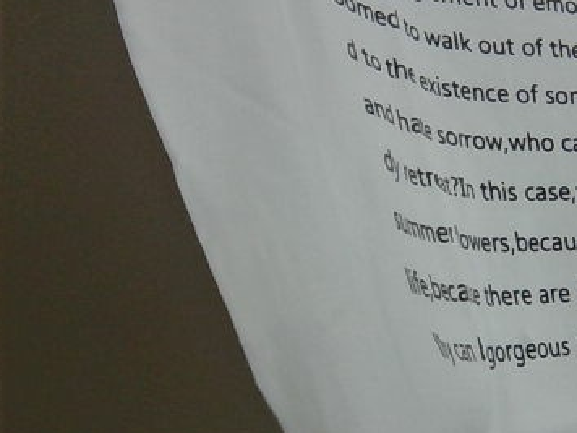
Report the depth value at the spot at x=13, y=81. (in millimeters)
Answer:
280 millimeters
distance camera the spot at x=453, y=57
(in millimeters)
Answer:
306 millimeters
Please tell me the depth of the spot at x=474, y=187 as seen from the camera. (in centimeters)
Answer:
29.6 centimeters
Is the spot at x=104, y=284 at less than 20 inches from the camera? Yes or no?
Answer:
yes
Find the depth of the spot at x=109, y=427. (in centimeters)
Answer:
26.5 centimeters
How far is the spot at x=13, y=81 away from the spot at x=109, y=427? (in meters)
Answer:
0.127 meters
